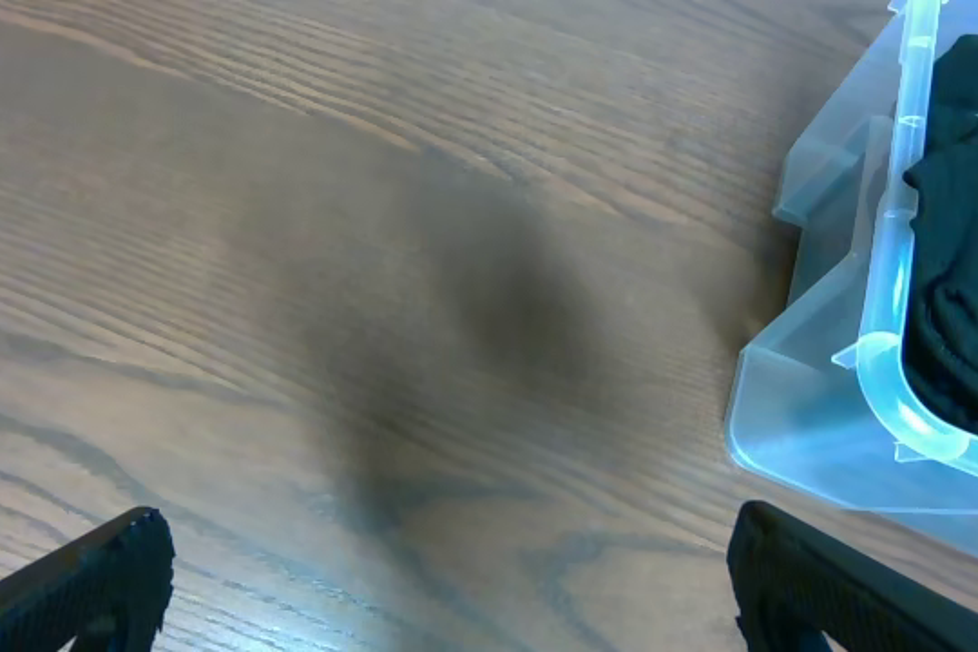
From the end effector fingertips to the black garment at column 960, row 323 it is twenty-three centimetres.
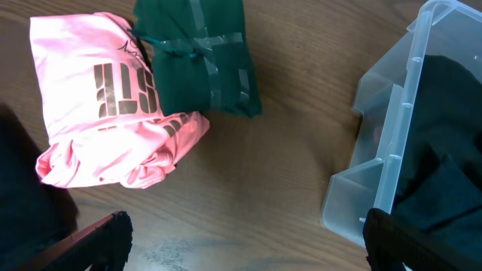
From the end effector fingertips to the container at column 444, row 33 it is thirty-three centimetres.
